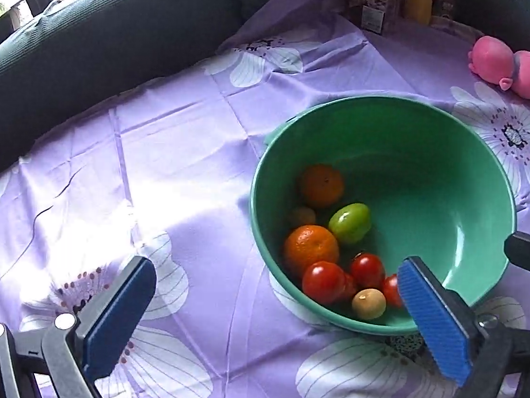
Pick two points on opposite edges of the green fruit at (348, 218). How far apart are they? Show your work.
Physical span: about 3.2 cm
Edge pixels: (341, 208), (363, 238)
Span in the image = sqrt((363 - 341)^2 + (238 - 208)^2) = 37 px
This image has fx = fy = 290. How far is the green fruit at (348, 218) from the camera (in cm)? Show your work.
Distance from the camera = focal length * physical span / span in the image = 290 * 3.2 / 37 = 25.1 cm
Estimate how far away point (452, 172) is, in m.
0.240
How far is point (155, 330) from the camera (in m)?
0.211
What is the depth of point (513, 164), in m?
0.291
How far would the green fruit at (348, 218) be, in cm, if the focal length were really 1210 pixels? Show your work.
Distance from the camera = focal length * physical span / span in the image = 1210 * 3.2 / 37 = 104.6 cm
